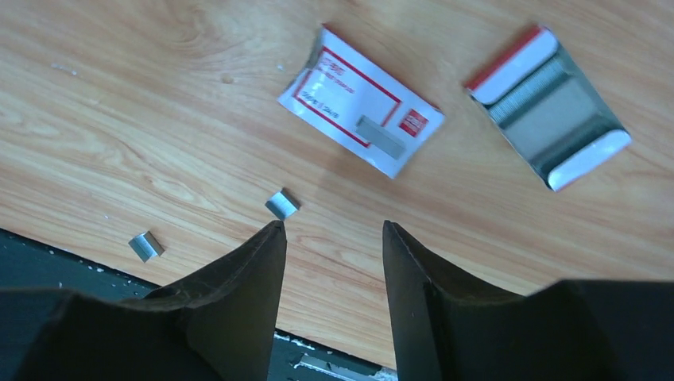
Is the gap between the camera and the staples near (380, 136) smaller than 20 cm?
yes
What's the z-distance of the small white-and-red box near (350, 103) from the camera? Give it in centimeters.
I'd say 15.4 cm.
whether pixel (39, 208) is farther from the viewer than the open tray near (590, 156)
yes
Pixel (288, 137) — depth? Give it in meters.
It's 0.176 m away.
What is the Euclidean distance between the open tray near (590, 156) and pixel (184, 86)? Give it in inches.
Around 7.8 in, point to point.
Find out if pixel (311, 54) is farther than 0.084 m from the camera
yes
